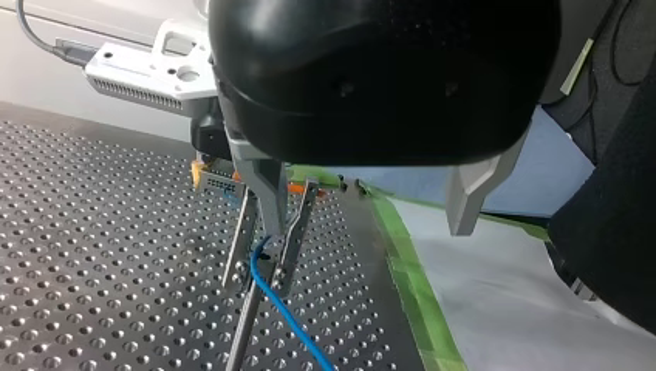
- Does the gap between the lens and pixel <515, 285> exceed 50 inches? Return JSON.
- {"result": false}
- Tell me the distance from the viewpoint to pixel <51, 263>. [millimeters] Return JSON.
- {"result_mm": 359}
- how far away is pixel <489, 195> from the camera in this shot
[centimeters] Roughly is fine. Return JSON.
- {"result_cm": 81}
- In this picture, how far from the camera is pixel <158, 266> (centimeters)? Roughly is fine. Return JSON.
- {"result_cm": 39}
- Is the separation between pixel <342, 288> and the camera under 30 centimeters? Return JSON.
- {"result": false}
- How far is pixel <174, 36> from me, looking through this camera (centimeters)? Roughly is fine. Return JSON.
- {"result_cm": 33}
